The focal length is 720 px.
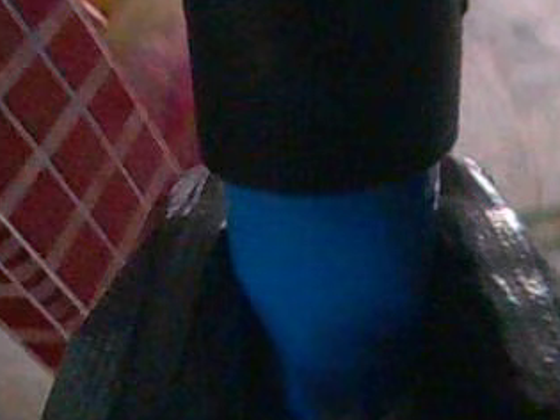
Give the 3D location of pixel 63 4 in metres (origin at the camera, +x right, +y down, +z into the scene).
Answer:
(-0.139, -0.131, 0.444)

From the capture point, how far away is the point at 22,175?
16.07 inches

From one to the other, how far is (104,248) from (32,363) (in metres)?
0.124

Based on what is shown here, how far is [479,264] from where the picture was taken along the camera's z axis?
0.068 metres

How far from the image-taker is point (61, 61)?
1.452ft

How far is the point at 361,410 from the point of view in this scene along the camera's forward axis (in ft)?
0.238

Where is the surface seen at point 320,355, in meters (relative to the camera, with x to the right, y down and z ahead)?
(0.004, 0.013, 0.069)

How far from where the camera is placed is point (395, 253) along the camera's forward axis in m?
0.064

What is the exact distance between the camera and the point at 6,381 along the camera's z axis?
0.592 meters

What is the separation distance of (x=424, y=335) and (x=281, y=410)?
0.053ft

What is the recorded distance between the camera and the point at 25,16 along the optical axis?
41.5 cm

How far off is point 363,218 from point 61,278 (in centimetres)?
40.4

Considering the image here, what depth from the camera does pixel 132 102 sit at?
0.509 metres

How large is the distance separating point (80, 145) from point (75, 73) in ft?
0.152

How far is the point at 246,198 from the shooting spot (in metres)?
0.064

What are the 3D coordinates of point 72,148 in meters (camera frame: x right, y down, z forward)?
(-0.132, -0.039, 0.448)

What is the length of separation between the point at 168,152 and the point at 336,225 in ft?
1.627

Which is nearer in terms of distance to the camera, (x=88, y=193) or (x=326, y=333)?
(x=326, y=333)
